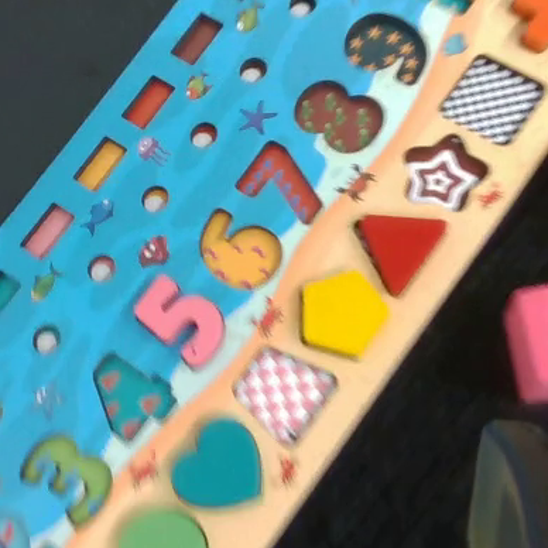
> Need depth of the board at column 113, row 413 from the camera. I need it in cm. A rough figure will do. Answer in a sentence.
Along the camera's viewing axis, the board at column 113, row 413 is 35 centimetres out.
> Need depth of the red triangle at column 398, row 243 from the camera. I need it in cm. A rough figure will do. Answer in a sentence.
Along the camera's viewing axis, the red triangle at column 398, row 243 is 35 centimetres out.
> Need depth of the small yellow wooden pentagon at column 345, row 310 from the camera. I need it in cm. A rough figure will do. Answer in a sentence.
Along the camera's viewing axis, the small yellow wooden pentagon at column 345, row 310 is 34 centimetres out.
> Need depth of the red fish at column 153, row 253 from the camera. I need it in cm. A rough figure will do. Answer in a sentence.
Along the camera's viewing axis, the red fish at column 153, row 253 is 37 centimetres out.
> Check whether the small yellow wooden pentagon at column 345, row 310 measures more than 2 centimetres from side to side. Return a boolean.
true
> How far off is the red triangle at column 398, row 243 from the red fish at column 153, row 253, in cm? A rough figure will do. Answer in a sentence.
The direct distance between the red fish at column 153, row 253 and the red triangle at column 398, row 243 works out to 10 centimetres.
